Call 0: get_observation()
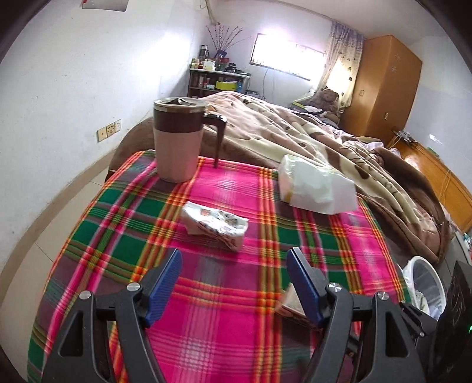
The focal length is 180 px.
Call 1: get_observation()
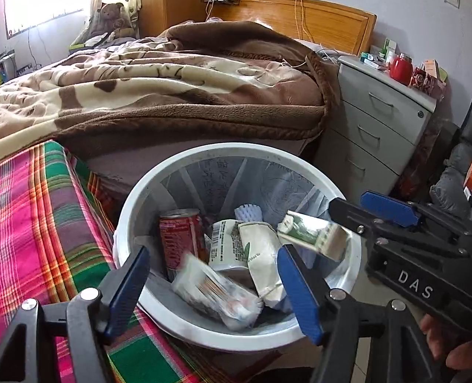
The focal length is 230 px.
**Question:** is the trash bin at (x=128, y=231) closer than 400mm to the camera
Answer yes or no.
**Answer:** Yes

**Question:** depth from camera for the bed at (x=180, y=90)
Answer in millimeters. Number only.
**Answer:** 530

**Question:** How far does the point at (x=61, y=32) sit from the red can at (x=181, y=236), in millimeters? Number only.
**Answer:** 2647

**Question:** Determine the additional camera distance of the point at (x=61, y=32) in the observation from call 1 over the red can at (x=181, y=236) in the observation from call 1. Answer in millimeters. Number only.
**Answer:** 1128

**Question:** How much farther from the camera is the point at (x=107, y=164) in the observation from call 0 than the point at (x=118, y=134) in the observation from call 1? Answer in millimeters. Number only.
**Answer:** 725

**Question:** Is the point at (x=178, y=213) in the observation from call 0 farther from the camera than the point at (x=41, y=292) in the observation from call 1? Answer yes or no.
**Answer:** Yes

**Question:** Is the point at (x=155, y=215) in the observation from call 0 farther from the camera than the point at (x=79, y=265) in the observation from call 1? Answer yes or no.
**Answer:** Yes

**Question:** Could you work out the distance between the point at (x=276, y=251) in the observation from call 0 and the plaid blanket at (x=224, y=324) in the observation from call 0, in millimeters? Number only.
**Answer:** 121

